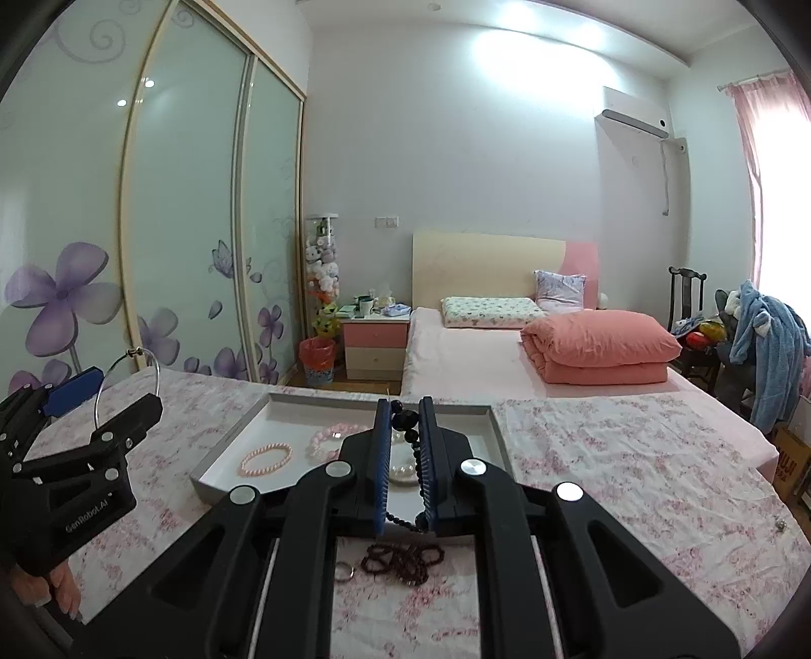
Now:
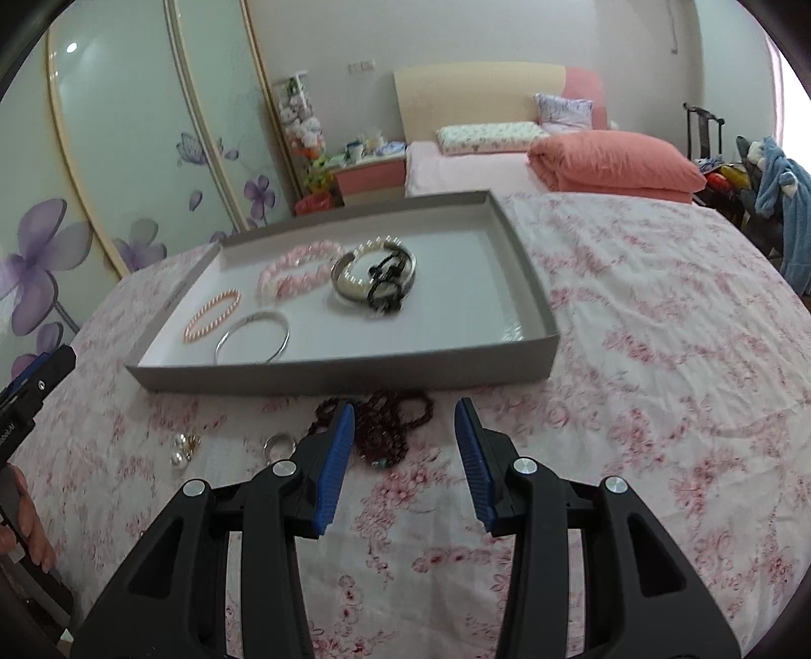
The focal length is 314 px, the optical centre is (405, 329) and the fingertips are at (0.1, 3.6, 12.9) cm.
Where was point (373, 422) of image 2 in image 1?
[407, 560]
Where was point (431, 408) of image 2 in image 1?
[442, 555]
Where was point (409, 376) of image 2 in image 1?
[431, 536]
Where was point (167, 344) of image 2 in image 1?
[221, 469]
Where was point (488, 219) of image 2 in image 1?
[485, 426]
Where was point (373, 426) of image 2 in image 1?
[407, 562]
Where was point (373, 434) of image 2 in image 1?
[408, 565]
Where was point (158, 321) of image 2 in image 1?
[217, 449]
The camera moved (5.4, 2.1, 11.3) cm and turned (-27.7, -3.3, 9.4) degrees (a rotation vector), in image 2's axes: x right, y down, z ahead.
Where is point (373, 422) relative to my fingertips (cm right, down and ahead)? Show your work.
In image 1: (407, 560)
Lens distortion: too large to triangulate
Depth by eye ≈ 15.4 cm
Right of the camera ≈ -1.6 cm
Down from the camera ≈ 4.8 cm
From the fingertips = (right, down, depth) - fingertips = (-1.6, 4.8, 15.4) - (0.1, 3.6, 12.9) = (-1.7, 1.2, 2.5) cm
Between the fingers? no
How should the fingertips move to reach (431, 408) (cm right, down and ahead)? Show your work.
In image 1: (442, 555)
Lens distortion: too large to triangulate
Depth by eye ≈ 16.0 cm
Right of the camera = (x - centre x) * depth / focal length = (431 - 405) * 16.0 / 314 = 1.3 cm
Down from the camera = (y - centre y) * depth / focal length = (408 - 329) * 16.0 / 314 = 4.0 cm
From the fingertips = (right, down, depth) - fingertips = (1.3, 4.0, 16.0) - (0.1, 3.6, 12.9) = (1.2, 0.4, 3.1) cm
Between the fingers? no
